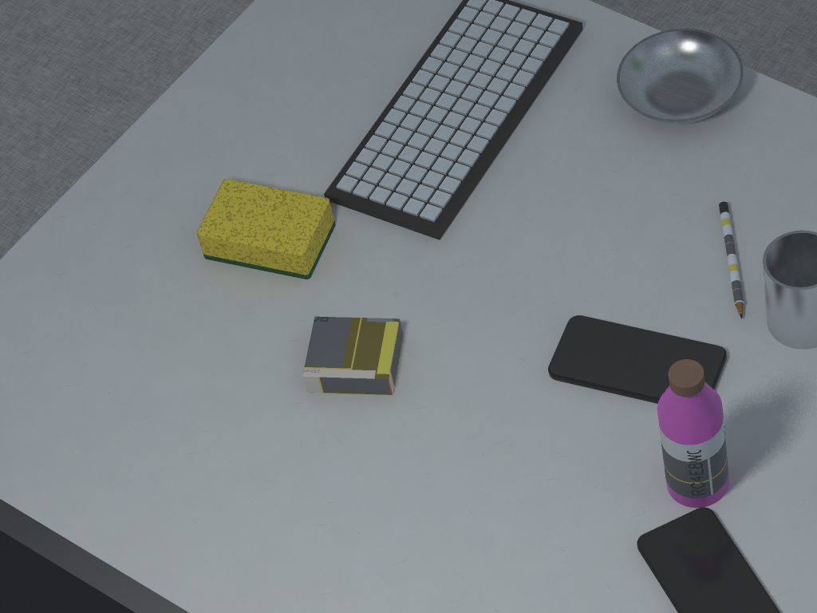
Q: Please compare the keyboard at (453, 114) and the bottle at (692, 437) and say which is nearer to the camera.
a: the keyboard
b: the bottle
A: b
Q: i need the depth for the pen at (732, 257)
a: 11.67 metres
b: 4.26 metres
c: 7.06 metres
d: 2.58 metres
A: d
Q: Taking depth into account, what's the distance between the spot at pixel (348, 183) and the keyboard at (453, 114)?
a: 0.07 metres
b: 0.13 metres
A: b
Q: Where along the depth axis is the phone at (627, 358), counting from the camera?
a: 3.74 metres
b: 2.52 metres
A: b
Q: Determine the distance from the pen at (732, 257) to the bottle at (692, 437).
a: 0.52 metres
b: 0.29 metres
A: b
